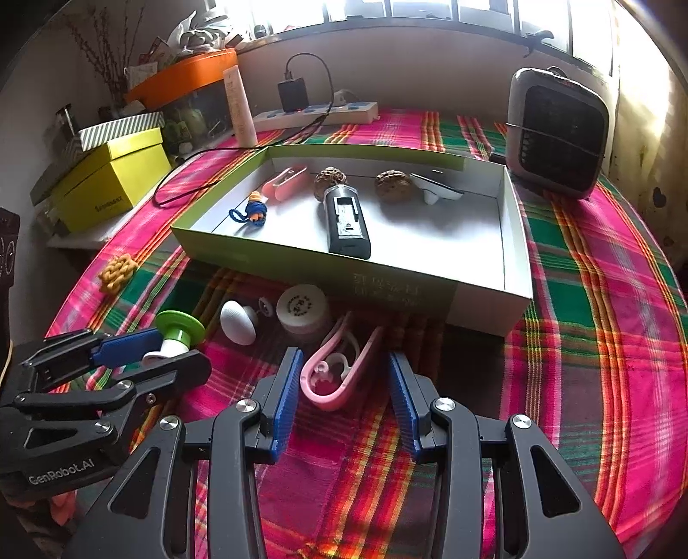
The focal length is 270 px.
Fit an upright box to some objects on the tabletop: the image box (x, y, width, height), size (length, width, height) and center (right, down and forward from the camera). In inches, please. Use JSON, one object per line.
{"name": "white plastic knob", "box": [220, 301, 38, 45], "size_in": [0.8, 0.7, 0.9], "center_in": [-2.2, 1.0, 5.3]}

